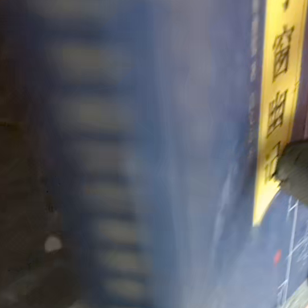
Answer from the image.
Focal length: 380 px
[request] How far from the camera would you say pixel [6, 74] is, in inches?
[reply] That's 3.1 inches.
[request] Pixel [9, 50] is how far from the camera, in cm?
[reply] Around 7.7 centimeters.
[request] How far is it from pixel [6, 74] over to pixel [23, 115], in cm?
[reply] About 0.8 centimeters.
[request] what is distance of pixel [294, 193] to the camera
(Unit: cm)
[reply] Somewhere near 14.6 centimeters.
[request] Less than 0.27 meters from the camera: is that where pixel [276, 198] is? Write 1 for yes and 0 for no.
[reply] 1
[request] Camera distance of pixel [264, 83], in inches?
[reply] Approximately 4.4 inches.
